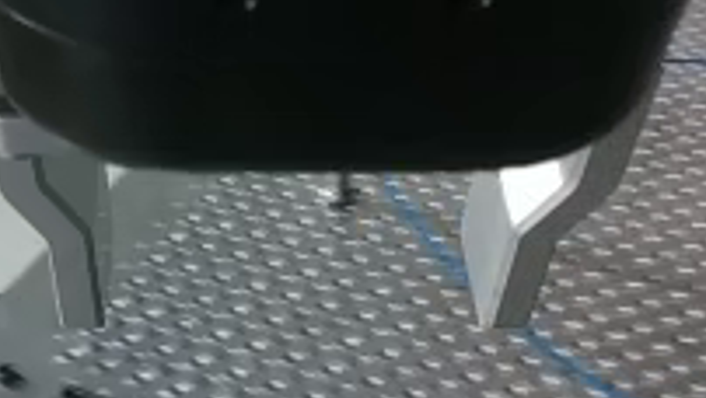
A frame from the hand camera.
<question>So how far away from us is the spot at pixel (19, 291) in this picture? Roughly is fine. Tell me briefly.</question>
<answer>Roughly 538 mm.</answer>
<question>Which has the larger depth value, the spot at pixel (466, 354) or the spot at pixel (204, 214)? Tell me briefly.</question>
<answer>The spot at pixel (204, 214) is the more distant one.</answer>
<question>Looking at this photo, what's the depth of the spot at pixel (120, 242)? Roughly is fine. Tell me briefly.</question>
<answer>Approximately 571 mm.</answer>
